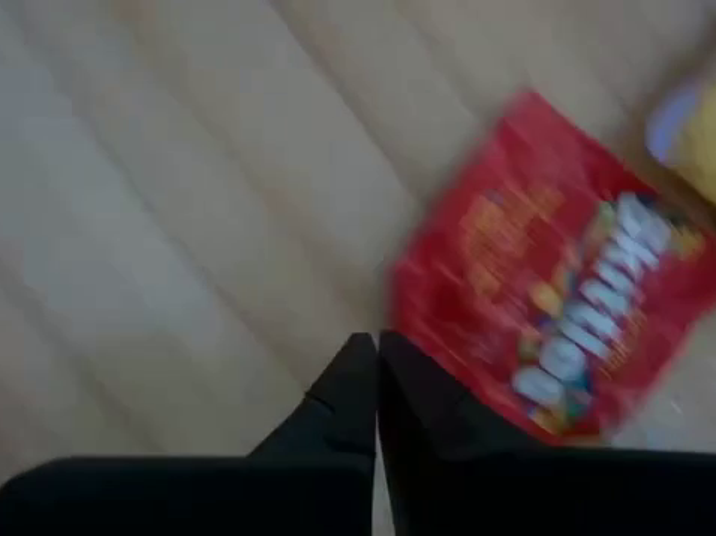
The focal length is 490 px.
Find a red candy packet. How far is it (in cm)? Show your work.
Pixel: (559, 279)
Opposite edges: (444, 198), (665, 365)
Apparent size = √((665 − 444)² + (365 − 198)²) = 277 px
Actual size ≈ 7.3 cm
Depth = focal length × actual size ÷ apparent size = 490 × 7.3 ÷ 277 = 12.9 cm
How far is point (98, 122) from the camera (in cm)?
12.5
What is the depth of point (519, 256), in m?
0.126
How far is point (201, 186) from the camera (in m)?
0.126
